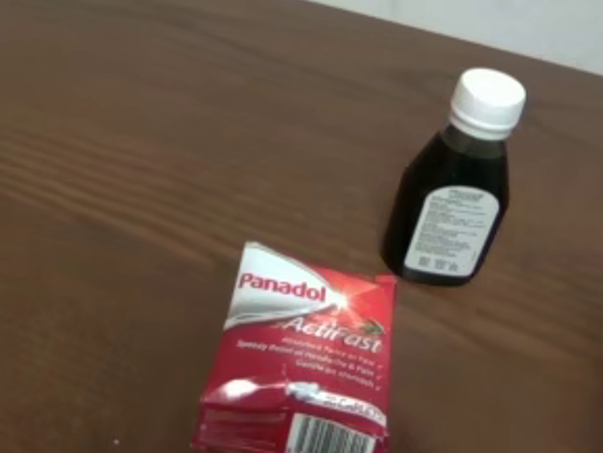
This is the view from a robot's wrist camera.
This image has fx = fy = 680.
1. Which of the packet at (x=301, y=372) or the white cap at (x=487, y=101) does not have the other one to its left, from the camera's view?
the packet
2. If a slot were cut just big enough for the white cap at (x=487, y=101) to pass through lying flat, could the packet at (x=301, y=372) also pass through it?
no
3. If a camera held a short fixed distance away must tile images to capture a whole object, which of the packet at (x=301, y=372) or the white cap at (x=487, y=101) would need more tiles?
the packet
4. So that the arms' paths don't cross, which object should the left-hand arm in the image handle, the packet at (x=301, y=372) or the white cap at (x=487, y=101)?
the packet
